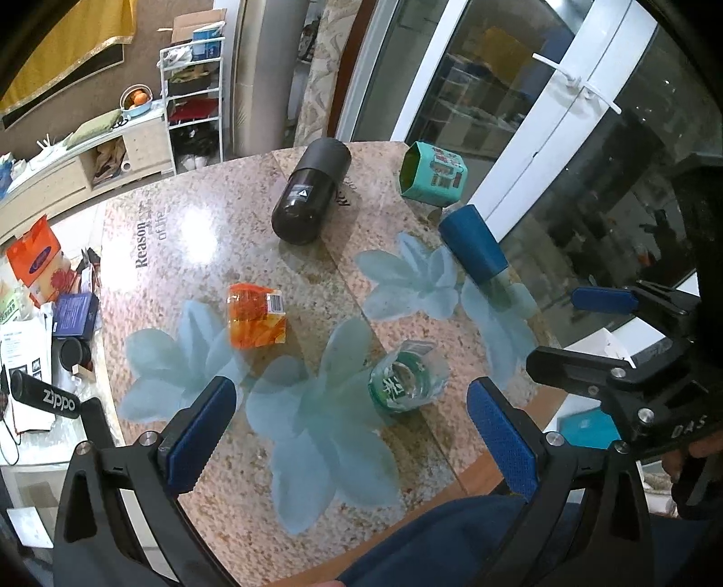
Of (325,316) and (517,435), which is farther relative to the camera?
(325,316)

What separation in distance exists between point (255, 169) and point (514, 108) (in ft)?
9.32

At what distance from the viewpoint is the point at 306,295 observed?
0.33 meters

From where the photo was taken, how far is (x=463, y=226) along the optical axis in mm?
387

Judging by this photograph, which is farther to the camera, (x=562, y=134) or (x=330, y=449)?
(x=562, y=134)

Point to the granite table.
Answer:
(217, 217)

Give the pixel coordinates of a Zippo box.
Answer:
[45, 398]

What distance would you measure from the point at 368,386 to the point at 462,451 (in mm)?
147

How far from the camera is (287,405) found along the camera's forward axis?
26.6 centimetres

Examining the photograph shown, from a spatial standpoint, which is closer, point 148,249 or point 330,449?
point 330,449

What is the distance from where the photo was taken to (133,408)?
0.693 ft

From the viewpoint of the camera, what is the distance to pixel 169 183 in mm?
362

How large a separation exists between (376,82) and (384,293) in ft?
4.95

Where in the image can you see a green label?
[405, 379]

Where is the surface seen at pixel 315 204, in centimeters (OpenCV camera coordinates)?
(-4.9, -11.7, 32.2)

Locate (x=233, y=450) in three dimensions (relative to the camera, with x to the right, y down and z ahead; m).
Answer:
(-0.122, 0.150, 0.228)

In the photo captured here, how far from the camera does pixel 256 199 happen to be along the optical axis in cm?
38.6

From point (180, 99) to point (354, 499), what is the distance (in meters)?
1.99

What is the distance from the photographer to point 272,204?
38.9 cm

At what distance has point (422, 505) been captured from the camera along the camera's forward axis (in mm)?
242
